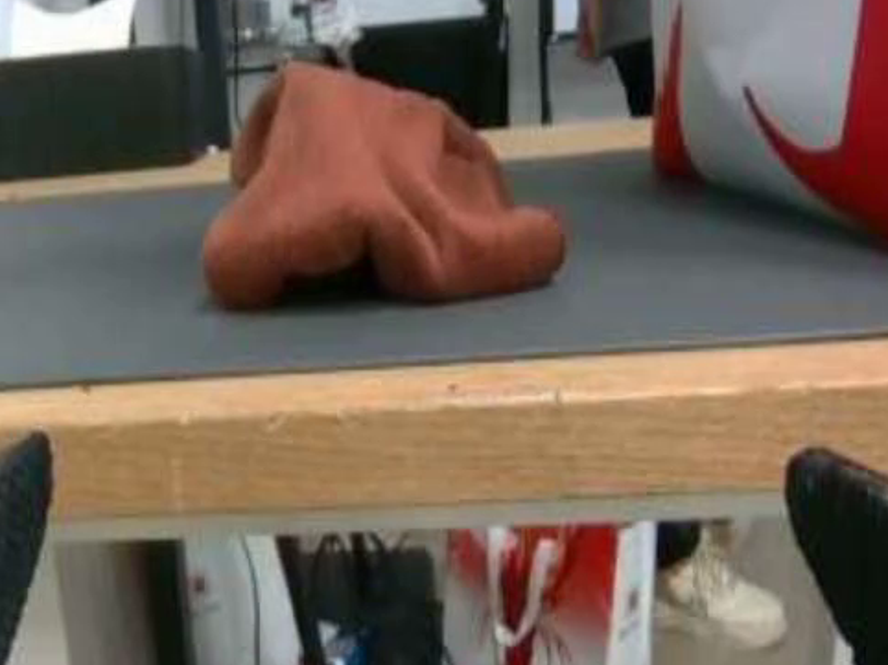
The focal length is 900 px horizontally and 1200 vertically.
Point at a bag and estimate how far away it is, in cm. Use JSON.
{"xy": [549, 603], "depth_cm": 137.7}
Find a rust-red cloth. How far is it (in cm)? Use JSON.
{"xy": [358, 174], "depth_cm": 31.9}
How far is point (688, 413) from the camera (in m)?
0.236
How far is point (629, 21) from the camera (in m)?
1.265
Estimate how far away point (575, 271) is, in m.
0.344
